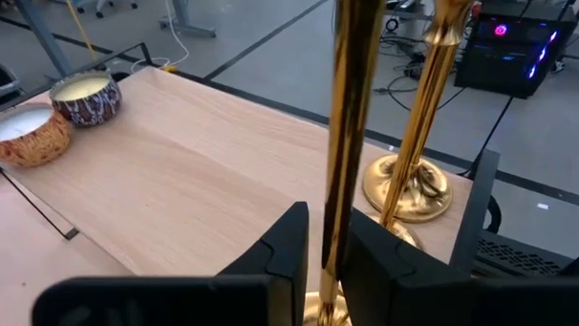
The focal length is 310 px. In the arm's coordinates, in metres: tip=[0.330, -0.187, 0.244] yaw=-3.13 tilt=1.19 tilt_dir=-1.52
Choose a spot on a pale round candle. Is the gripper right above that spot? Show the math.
Pale round candle: at (82, 88)
Where the gripper would land: (323, 314)
Offset right in the image ≈ -0.227 m
Offset up in the image ≈ 0.212 m
Image right, in the arm's axes = (cos(yaw), sin(yaw)) = (cos(-3.13), sin(-3.13)) = (-1.000, -0.012)
Image up, in the arm's axes = (-sin(yaw), cos(yaw)) = (0.012, -1.000)
Move = offset right × image right + offset up × image up = -0.227 × (-1.000, -0.012) + 0.212 × (0.012, -1.000) = (0.230, -0.209) m
Goal = tip + move = (0.330, -0.187) + (0.230, -0.209) = (0.560, -0.396) m
Distance to move = √(0.230² + (-0.209)²) = 0.311 m
Lined up (within 0.02 m)? 0.311 ≥ 0.02, so no
